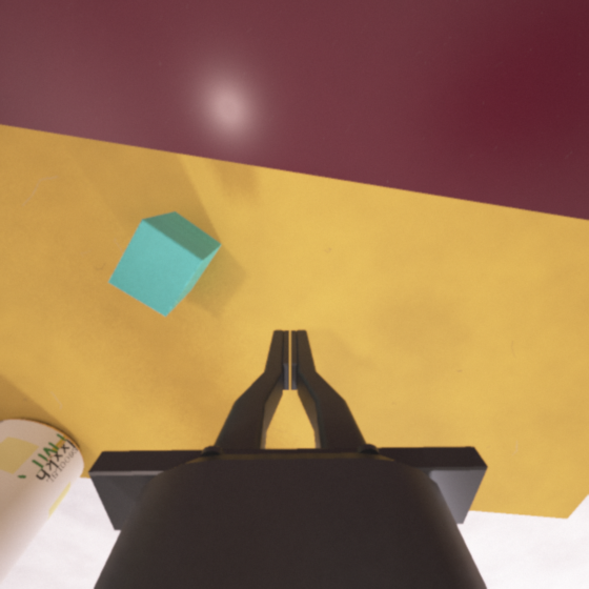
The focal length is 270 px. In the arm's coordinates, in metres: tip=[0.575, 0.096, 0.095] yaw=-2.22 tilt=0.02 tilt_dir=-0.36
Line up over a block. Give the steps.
Block: at (163, 261)
Where the gripper would land: (290, 305)
Gap right in the image ≈ -0.055 m
Gap up in the image ≈ 0.038 m
Image right, in the arm's axes = (cos(yaw), sin(yaw)) = (cos(-2.22), sin(-2.22)) = (-0.605, -0.797)
Image up, in the arm's axes = (-sin(yaw), cos(yaw)) = (0.797, -0.605)
Move = gap right × image right + gap up × image up = -0.055 × (-0.605, -0.797) + 0.038 × (0.797, -0.605) = (0.064, 0.021) m
Goal = tip + move = (0.575, 0.096) + (0.064, 0.021) = (0.639, 0.117) m
Length of the move = √(0.064² + 0.021²) = 0.067 m
Lined up already (within 0.02 m)? 0.067 ≥ 0.02, so no
